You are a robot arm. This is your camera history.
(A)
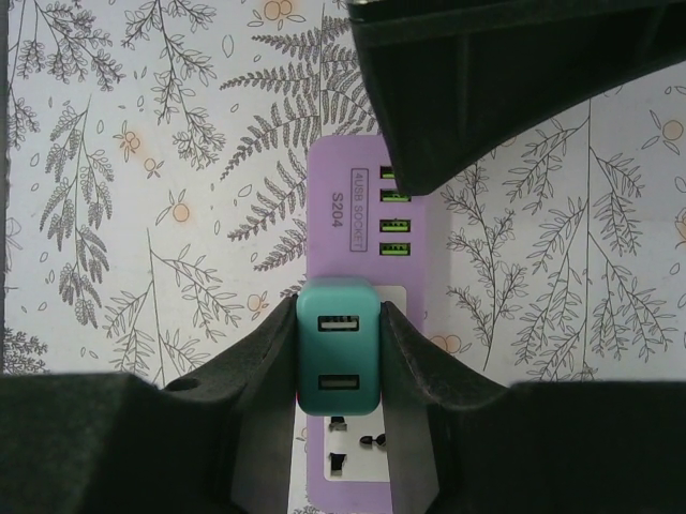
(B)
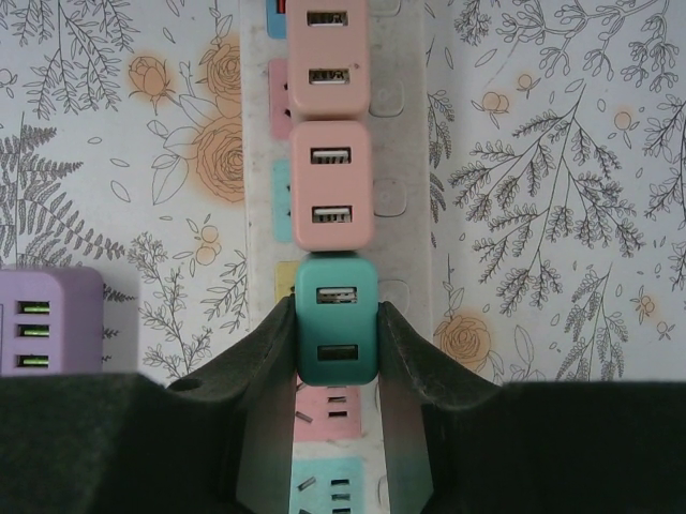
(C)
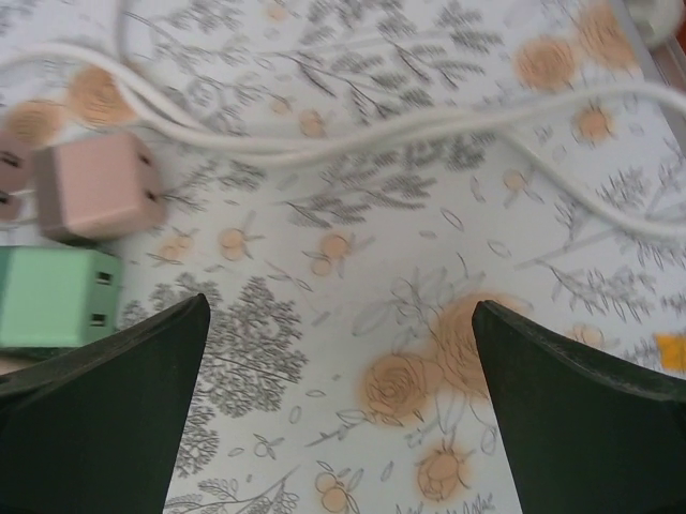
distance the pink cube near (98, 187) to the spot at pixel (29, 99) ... 0.088 m
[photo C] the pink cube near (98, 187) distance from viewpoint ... 0.174 m
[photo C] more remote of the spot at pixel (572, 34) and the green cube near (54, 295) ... The spot at pixel (572, 34)
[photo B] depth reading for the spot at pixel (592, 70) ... 0.212 m
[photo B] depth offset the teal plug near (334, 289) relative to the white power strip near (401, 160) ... -0.047 m
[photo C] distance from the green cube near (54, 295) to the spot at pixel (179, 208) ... 0.063 m
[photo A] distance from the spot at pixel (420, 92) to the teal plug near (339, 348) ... 0.078 m
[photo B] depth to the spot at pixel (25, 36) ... 0.195 m
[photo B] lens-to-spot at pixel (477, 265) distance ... 0.211 m
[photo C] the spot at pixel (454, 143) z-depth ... 0.202 m
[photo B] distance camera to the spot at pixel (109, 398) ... 0.034 m
